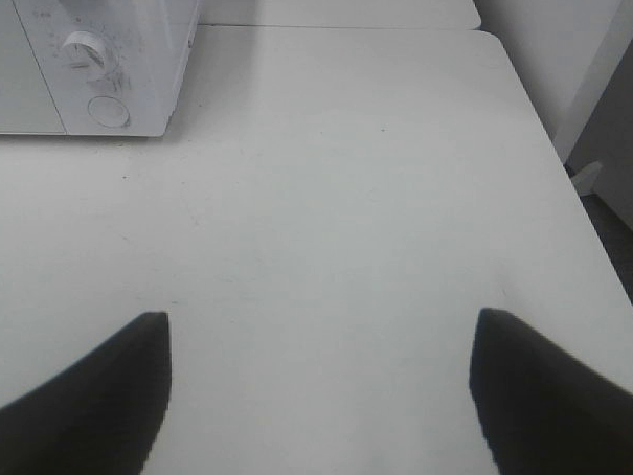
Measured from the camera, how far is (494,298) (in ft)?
1.394

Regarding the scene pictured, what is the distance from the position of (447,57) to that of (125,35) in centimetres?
40.0

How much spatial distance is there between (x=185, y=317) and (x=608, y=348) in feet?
1.054

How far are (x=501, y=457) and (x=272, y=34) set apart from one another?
0.649 m

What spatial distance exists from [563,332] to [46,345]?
15.21 inches

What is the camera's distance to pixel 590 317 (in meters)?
0.417

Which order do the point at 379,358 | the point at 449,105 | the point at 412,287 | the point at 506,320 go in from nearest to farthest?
the point at 506,320 < the point at 379,358 < the point at 412,287 < the point at 449,105

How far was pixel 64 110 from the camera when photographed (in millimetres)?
485

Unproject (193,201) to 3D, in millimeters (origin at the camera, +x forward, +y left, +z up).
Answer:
(481, 114, 33)

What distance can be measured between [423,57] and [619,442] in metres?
0.642

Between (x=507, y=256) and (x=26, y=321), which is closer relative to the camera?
(x=26, y=321)

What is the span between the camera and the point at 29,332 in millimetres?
395

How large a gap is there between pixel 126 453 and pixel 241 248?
0.354 metres

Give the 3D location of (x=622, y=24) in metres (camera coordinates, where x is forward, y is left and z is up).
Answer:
(0.496, -0.294, 0.205)

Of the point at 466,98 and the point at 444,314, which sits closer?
the point at 444,314

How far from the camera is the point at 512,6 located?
27.08 inches

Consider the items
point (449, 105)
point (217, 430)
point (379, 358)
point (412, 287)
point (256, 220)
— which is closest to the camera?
point (217, 430)

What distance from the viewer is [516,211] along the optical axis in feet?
1.599

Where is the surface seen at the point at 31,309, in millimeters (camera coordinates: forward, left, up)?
(407, 216, -54)

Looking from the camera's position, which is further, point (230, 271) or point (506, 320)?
point (230, 271)

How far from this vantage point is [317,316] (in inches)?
16.06

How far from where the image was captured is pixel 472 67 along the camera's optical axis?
2.102ft

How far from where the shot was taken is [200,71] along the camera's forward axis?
0.611 metres
